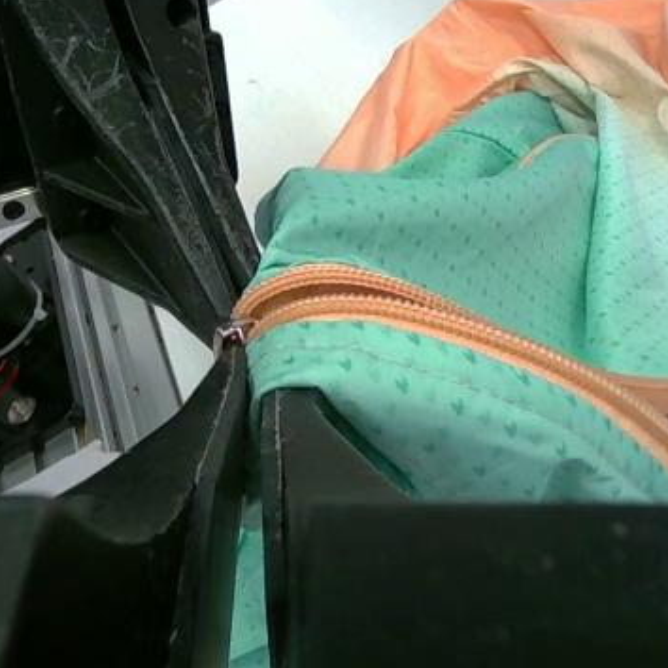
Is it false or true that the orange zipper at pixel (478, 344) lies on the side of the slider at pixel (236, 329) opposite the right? False
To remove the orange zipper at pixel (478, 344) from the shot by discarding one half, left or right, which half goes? Right
